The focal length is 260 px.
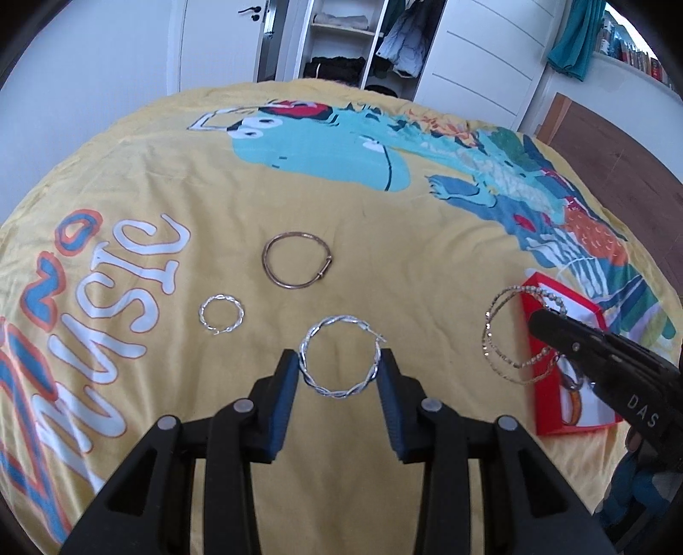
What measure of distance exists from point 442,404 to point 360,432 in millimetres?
113

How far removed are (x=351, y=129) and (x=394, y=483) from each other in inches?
24.27

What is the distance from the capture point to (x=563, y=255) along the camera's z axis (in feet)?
1.261

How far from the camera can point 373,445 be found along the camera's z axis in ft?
0.531

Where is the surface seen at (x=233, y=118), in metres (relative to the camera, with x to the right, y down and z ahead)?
(-0.235, -0.381, 0.467)

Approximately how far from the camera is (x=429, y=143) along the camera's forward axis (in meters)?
0.565

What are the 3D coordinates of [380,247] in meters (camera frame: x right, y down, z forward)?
(0.047, -0.045, 0.286)

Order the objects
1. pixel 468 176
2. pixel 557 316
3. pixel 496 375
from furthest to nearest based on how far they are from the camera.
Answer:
pixel 468 176 > pixel 496 375 > pixel 557 316

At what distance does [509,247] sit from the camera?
345mm

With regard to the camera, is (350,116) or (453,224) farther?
(350,116)

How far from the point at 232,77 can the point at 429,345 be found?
1896 mm

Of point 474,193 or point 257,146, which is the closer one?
point 257,146

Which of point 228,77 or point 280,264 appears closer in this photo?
point 280,264

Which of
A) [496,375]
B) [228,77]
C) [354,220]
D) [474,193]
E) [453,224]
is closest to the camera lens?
[496,375]

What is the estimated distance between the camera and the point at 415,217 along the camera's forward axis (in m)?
0.334

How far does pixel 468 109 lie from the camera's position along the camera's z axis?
44.02 inches

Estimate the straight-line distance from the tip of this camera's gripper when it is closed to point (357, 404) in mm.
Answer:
72

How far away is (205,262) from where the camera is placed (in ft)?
0.754

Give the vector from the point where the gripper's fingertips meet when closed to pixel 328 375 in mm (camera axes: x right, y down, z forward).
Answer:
(-7, 31, 60)

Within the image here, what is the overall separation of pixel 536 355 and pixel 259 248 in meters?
0.328

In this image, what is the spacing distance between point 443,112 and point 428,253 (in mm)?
1370

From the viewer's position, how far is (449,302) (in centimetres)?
26.0

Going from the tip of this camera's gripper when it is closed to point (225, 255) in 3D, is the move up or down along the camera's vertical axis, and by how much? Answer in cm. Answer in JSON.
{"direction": "up", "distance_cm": 6.7}

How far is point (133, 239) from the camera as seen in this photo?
8.63 inches

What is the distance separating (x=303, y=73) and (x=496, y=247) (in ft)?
4.705

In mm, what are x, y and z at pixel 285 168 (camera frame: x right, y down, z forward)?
(-76, -173, 348)

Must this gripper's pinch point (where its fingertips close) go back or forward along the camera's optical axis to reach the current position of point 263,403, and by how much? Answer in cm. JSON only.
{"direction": "back", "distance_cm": 5.1}
